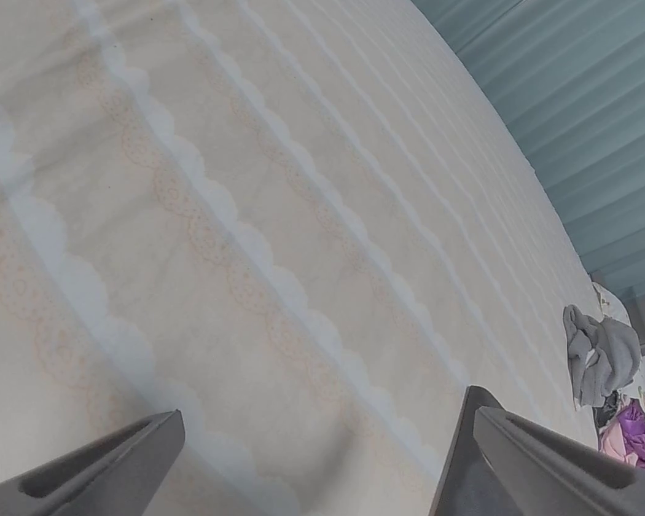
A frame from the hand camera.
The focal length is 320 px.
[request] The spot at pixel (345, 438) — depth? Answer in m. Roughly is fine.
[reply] Approx. 0.15 meters.
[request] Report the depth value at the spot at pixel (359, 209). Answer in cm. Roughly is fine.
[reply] Approx. 23 centimeters.
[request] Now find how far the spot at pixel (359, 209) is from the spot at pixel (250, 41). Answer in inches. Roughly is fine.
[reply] Approx. 7 inches.
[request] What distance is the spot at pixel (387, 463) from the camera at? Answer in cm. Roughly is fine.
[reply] Approx. 16 centimeters.
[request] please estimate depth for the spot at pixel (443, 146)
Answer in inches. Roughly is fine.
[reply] Approx. 16 inches.
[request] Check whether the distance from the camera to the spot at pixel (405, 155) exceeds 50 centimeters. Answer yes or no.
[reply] No.
